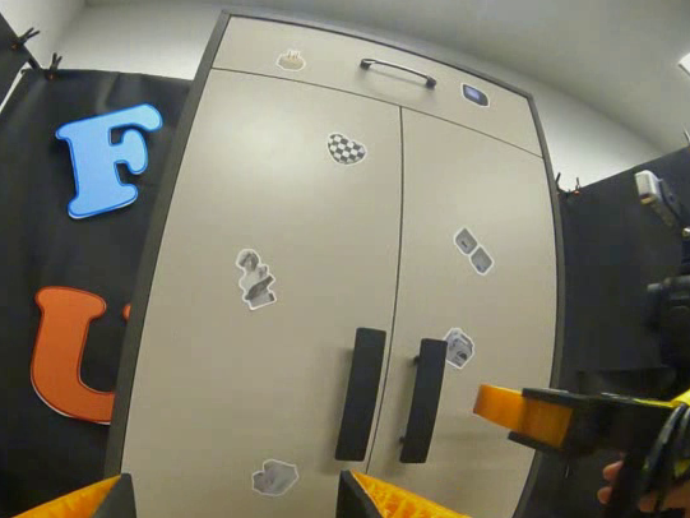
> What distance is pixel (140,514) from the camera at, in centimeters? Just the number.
27
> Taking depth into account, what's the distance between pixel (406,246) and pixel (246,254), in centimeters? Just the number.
17
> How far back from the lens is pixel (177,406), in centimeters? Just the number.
32
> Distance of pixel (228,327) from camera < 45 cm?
yes
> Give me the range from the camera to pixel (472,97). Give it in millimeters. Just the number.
567
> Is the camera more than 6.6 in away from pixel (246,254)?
yes
